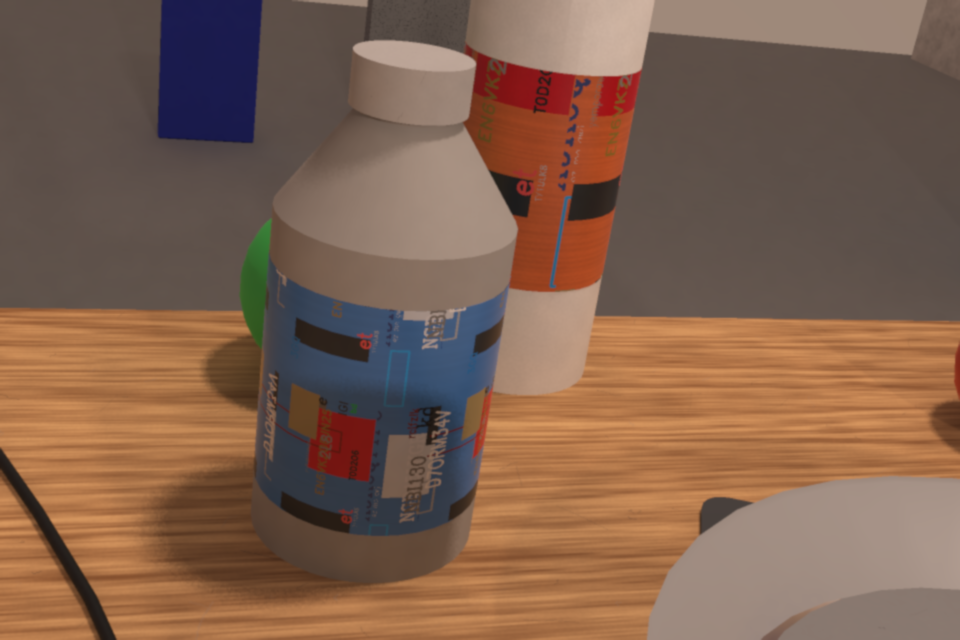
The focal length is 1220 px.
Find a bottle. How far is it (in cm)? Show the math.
Position in the image: (382, 328)
Edge pixels: (340, 579), (421, 43)
Apparent size = √((421 - 340)² + (579 - 43)²) = 542 px
Physical size ≈ 14.0 cm
Distance = focal length · physical size / apparent size = 1220 · 14.0 / 542 = 31.5 cm
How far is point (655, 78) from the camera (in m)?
4.10
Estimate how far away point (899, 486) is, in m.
0.35
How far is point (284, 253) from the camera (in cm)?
29.8
